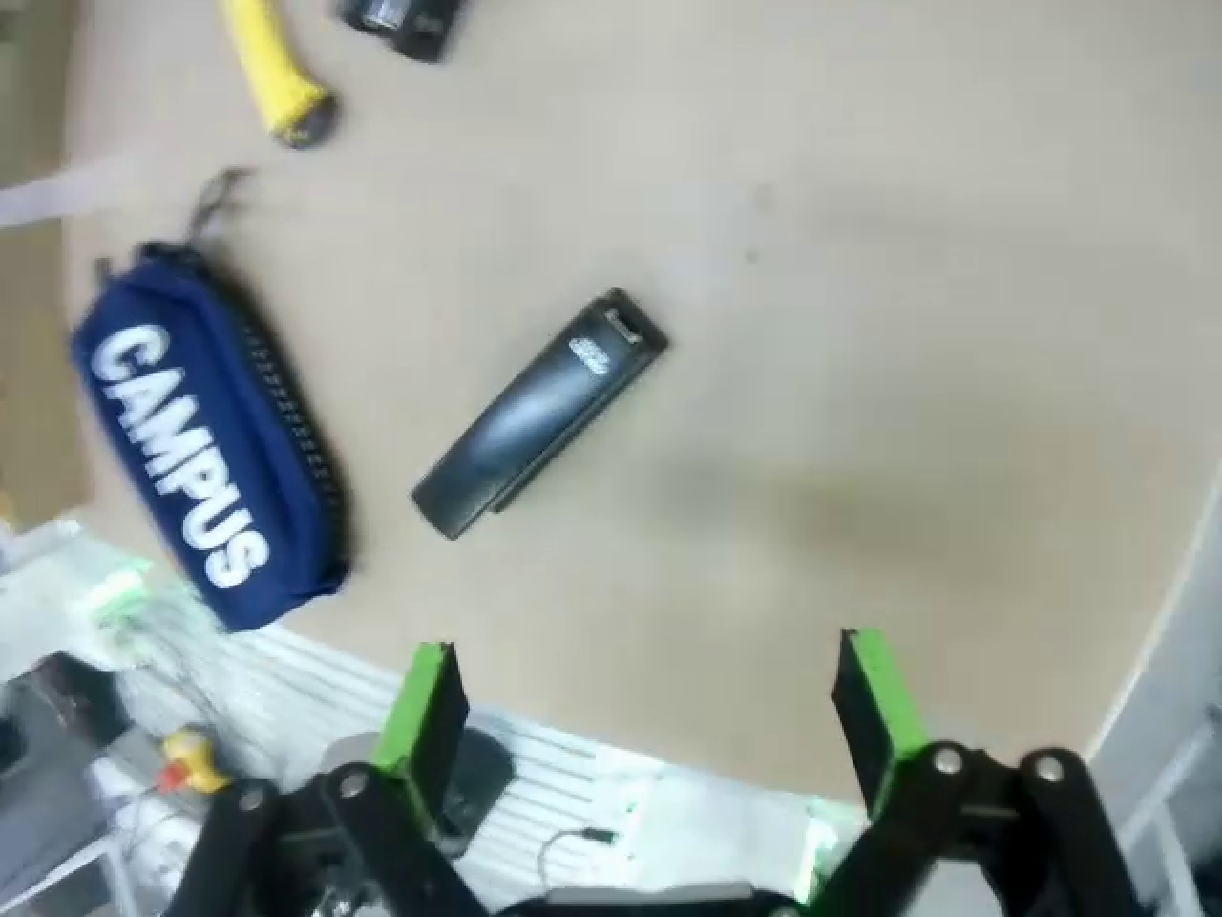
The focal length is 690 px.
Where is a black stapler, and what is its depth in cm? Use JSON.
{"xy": [604, 348], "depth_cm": 24.2}
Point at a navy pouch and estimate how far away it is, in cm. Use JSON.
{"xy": [184, 373], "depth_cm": 31.6}
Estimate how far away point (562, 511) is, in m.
0.314
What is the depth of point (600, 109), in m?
0.249
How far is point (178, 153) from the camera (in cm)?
32.7
